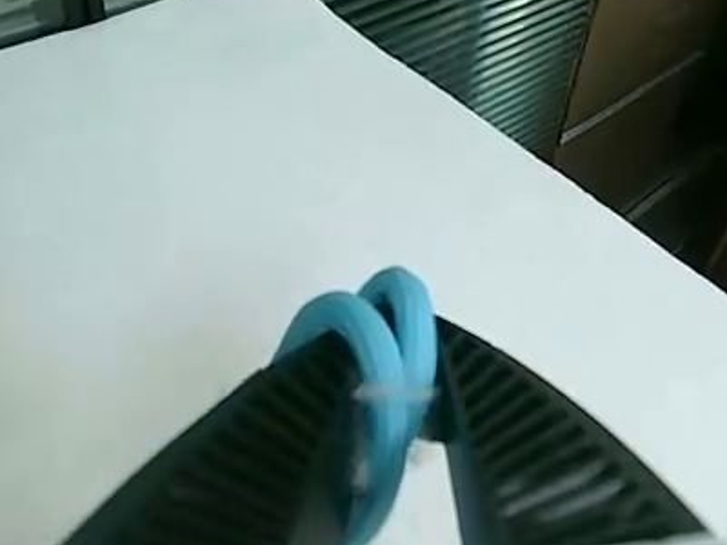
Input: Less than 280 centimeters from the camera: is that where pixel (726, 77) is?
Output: yep
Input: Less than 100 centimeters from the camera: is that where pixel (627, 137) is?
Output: nope
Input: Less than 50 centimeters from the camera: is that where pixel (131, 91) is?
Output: nope
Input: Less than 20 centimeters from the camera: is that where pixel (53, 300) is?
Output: nope
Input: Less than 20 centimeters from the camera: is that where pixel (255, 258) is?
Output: nope
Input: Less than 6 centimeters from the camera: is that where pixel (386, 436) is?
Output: nope
